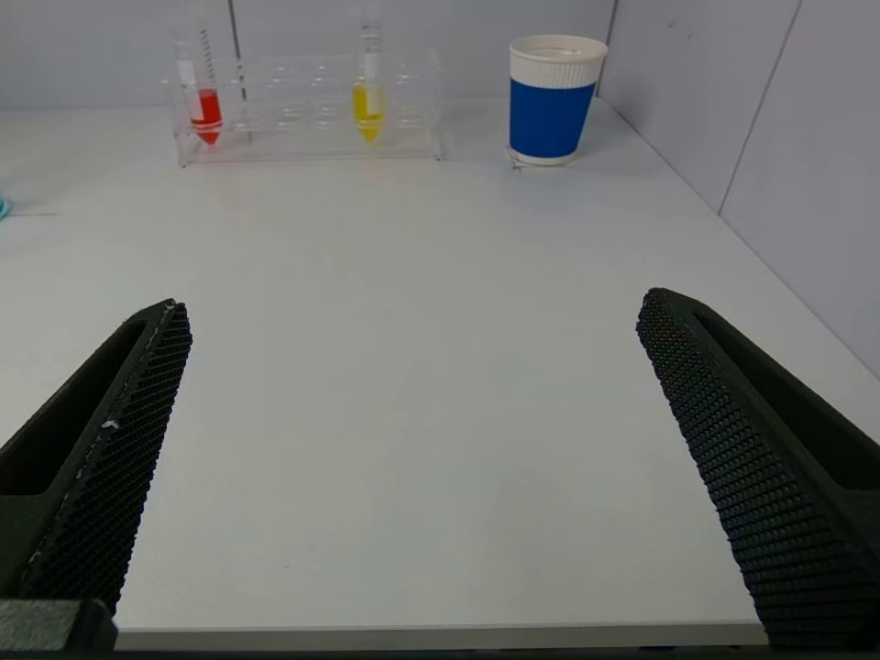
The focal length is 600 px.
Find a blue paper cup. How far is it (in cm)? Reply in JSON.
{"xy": [557, 60], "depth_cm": 45.3}
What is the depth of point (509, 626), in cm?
20.6
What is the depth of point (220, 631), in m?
0.209
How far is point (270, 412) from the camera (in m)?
0.294
